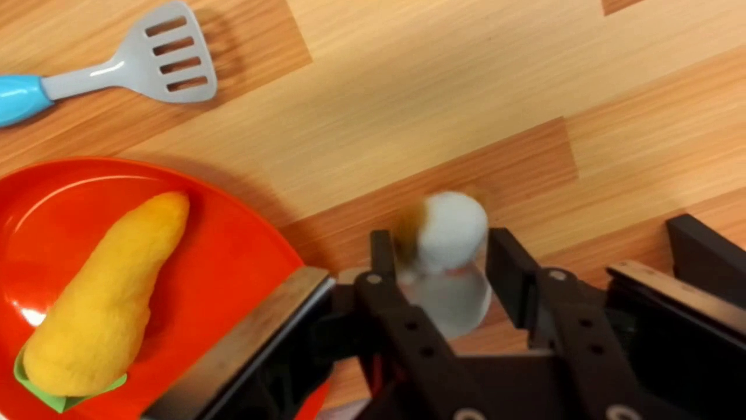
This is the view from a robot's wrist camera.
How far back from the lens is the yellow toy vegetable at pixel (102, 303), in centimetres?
Approx. 17.7 centimetres.
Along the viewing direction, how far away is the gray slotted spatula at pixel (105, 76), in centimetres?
Approx. 17.2 centimetres.
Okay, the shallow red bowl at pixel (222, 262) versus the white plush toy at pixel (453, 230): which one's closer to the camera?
The white plush toy.
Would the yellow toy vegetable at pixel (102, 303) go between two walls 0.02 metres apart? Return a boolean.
False
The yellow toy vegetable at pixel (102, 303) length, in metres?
Approx. 0.104 metres.
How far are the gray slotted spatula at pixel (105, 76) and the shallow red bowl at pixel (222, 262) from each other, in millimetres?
Approx. 93 millimetres.
